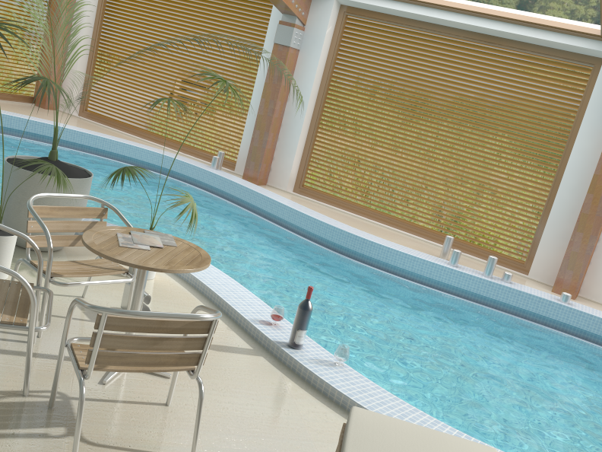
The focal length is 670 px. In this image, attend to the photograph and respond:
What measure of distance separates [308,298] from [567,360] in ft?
12.3

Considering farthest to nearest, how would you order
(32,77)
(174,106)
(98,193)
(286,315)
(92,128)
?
(92,128)
(98,193)
(286,315)
(174,106)
(32,77)

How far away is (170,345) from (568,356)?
211 inches

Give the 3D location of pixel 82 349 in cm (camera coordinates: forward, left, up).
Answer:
(312, 101, -57)

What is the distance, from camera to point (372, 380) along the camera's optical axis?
5.18 meters

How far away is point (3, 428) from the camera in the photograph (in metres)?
3.00

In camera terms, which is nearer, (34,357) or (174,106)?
(34,357)

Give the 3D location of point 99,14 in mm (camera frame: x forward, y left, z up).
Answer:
(12878, 3790, 3973)

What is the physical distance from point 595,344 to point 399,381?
361 cm

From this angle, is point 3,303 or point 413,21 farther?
point 413,21

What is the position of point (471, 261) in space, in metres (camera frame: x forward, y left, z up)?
(9.29, -2.36, -0.49)

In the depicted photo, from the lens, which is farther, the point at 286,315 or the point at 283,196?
the point at 283,196

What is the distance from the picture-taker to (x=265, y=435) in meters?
3.49

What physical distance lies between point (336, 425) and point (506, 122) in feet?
22.8

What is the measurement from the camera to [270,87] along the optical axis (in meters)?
10.6

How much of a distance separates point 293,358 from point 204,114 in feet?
27.8

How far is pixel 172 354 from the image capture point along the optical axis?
9.92 ft

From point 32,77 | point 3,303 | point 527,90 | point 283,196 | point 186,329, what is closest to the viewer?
point 186,329

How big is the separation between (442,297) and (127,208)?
400 cm

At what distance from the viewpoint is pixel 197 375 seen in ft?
10.3

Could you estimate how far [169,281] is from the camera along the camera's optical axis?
5.40 metres

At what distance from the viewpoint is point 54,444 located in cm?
297

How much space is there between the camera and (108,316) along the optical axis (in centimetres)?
280
